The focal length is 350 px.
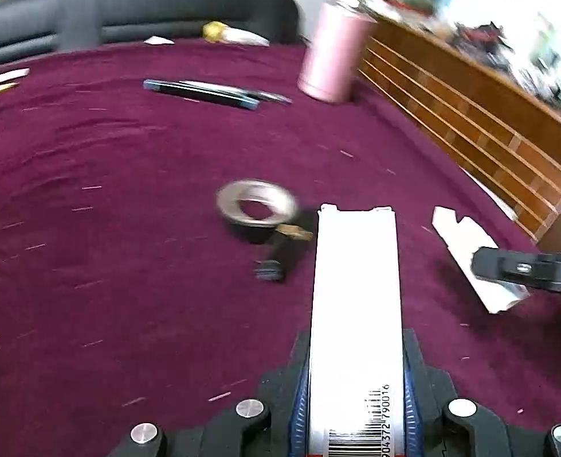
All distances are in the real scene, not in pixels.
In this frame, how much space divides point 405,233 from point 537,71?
0.83m

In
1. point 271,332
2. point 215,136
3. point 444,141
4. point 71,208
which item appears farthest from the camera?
point 444,141

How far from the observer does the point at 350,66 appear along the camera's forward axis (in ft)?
1.50

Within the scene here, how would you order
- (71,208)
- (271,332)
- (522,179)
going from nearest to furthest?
(271,332)
(71,208)
(522,179)

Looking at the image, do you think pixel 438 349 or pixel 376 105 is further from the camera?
pixel 376 105

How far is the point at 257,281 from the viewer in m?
0.24

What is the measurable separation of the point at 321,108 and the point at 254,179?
8.14 inches

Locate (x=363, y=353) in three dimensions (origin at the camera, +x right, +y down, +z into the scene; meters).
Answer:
(0.020, 0.032, 0.083)

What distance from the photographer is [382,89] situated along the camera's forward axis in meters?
1.19

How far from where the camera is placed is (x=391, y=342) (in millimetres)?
83

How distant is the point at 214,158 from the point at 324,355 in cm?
27.9

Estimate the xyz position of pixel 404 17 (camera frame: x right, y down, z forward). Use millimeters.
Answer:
(399, -766, 1041)

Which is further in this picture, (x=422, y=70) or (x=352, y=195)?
(x=422, y=70)

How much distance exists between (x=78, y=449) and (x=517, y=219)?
1016mm

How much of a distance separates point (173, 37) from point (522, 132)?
4.204ft

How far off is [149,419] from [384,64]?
4.319ft

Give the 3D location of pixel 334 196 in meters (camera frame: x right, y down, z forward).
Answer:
(0.050, -0.030, 0.325)

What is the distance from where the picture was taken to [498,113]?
0.79 metres

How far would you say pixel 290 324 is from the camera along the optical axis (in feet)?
0.71

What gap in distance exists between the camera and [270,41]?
1.36 meters

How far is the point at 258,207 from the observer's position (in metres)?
0.29

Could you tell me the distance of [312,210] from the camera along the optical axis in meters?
0.28

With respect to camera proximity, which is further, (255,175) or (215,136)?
(215,136)
